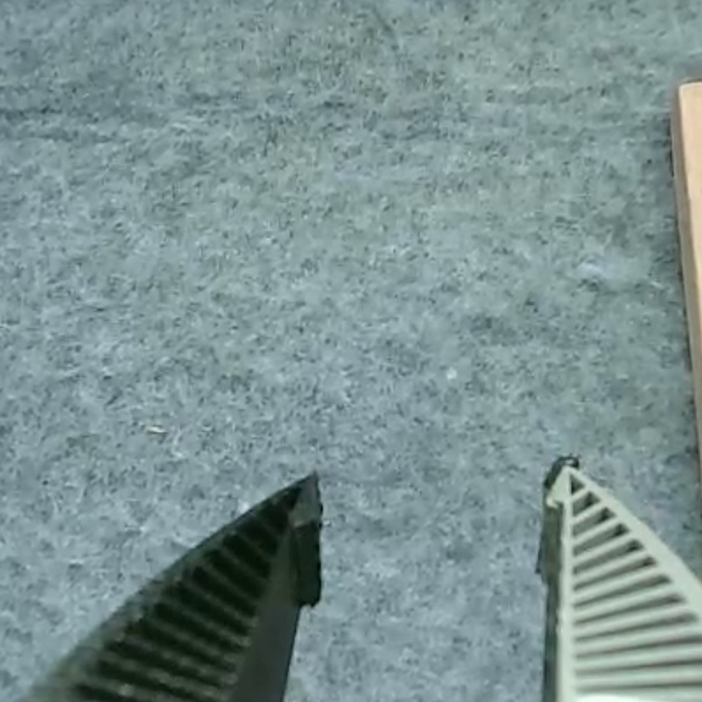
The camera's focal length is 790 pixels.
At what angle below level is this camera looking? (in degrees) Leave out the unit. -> 72
